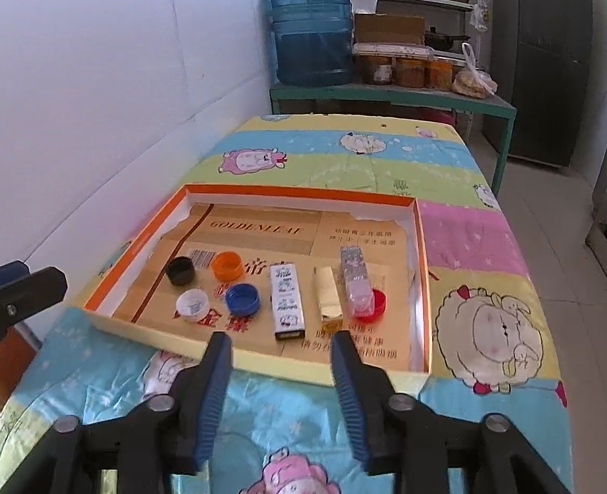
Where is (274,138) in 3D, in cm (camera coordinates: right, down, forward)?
(-5.6, -21.6, 62.7)

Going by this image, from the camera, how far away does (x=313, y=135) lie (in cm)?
62.9

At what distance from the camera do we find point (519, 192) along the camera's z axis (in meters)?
1.459

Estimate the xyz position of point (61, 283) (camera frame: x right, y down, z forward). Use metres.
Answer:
(-0.125, 0.018, 0.135)

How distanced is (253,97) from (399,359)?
31.94 inches

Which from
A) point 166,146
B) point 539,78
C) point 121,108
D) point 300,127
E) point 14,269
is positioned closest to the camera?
point 14,269

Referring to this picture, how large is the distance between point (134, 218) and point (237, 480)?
0.369 metres

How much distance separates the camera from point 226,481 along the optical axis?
173 mm

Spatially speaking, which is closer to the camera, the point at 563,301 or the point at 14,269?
the point at 14,269

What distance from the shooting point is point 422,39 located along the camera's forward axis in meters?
0.917

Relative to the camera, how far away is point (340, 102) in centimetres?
110.9

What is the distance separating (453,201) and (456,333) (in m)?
0.228

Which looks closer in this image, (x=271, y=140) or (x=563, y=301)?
(x=271, y=140)

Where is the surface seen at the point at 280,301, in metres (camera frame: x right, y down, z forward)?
(-0.020, 0.047, 0.280)

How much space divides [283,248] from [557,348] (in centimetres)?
97.5

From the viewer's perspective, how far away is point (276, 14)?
84.8cm

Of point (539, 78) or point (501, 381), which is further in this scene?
point (539, 78)

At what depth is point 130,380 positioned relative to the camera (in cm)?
23.3

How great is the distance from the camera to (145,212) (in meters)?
0.442

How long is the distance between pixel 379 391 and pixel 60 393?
0.288m

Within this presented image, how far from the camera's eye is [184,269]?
31.4 centimetres

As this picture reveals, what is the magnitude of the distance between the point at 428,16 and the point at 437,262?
7.059 ft

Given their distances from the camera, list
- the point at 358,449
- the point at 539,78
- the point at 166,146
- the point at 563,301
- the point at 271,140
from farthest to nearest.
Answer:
the point at 539,78 → the point at 563,301 → the point at 271,140 → the point at 166,146 → the point at 358,449
